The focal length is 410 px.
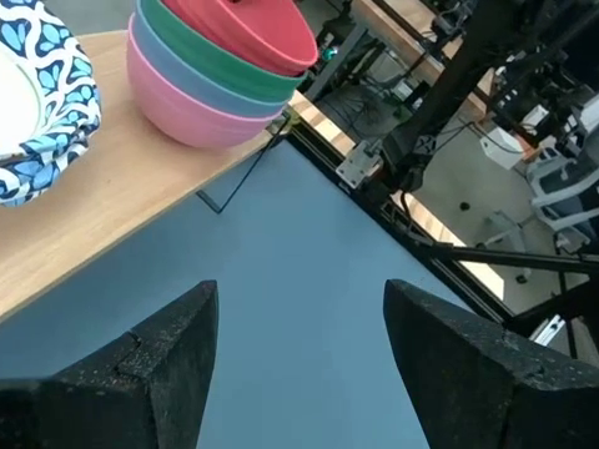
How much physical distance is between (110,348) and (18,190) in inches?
7.02

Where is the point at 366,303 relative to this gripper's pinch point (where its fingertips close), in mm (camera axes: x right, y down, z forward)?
(106, 109, 559)

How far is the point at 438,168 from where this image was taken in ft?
10.87

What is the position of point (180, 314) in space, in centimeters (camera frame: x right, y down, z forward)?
(-2.4, 1.8, 7.9)

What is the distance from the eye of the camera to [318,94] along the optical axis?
2778 millimetres

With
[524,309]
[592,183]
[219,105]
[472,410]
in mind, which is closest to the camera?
[472,410]

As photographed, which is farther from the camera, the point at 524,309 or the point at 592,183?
the point at 592,183

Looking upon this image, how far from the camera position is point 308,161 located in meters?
0.84

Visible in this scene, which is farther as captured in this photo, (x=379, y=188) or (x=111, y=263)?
(x=379, y=188)

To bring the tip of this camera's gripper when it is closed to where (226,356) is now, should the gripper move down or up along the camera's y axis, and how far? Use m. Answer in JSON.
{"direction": "down", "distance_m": 0.133}

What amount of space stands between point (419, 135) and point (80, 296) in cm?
54.3

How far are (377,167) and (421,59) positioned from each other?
1.46 m

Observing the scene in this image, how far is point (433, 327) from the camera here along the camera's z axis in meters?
0.08

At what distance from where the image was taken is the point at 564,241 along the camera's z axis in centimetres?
329.4

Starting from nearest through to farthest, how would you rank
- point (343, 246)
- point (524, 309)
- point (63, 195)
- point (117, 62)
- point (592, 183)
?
point (63, 195), point (117, 62), point (343, 246), point (524, 309), point (592, 183)

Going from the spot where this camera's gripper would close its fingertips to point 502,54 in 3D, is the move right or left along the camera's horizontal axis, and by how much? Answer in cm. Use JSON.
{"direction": "right", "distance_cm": 26.0}

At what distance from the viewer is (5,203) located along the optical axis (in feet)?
0.65

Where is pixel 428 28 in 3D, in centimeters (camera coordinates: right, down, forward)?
(71.0, -108.9, 230.3)

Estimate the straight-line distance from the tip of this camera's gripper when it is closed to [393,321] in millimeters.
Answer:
24

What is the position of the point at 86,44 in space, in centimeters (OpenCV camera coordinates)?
(-20.9, -17.7, 38.0)

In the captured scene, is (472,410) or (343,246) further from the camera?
(343,246)

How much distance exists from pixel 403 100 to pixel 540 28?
3201 mm

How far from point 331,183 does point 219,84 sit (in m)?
0.54

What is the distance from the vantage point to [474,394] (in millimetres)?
70

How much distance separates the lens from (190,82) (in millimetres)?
307

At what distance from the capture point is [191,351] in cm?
7.6

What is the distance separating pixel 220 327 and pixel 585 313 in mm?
642
